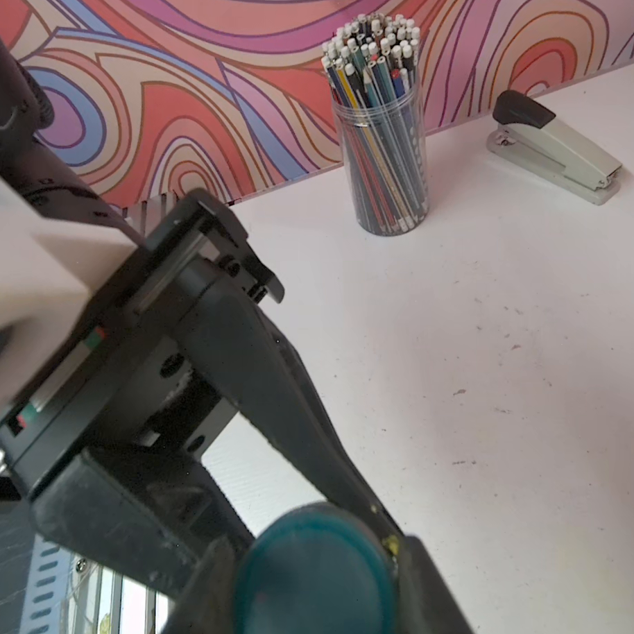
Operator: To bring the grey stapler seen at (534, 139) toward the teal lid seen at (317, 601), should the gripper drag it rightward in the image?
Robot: no
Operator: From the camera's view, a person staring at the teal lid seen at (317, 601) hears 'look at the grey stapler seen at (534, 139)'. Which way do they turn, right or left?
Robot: right
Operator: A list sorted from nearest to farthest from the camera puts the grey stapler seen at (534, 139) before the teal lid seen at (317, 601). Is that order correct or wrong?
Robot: wrong
